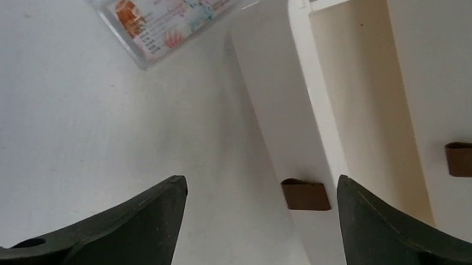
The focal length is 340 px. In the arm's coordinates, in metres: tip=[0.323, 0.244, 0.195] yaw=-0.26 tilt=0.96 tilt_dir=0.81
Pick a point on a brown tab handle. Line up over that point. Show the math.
Brown tab handle: at (469, 159)
Where the gripper would land: (153, 151)
Error right in the picture ≈ 0.140 m
Error up in the picture ≈ 0.004 m
Picture right, in the arm's axes = (cos(yaw), sin(yaw)) = (cos(-0.26), sin(-0.26)) = (0.966, -0.257)
Picture up, in the arm's axes = (-sin(yaw), cos(yaw)) = (0.257, 0.966)
Move = error right * picture right + error up * picture up = 0.140 * (0.966, -0.257) + 0.004 * (0.257, 0.966) = (0.136, -0.032) m
Target = tip + move = (0.323, 0.244) + (0.136, -0.032) = (0.459, 0.212) m
Distance to move = sqrt(0.136^2 + (-0.032)^2) = 0.140 m
Already lined up (within 0.02 m)? 0.140 >= 0.02, so no
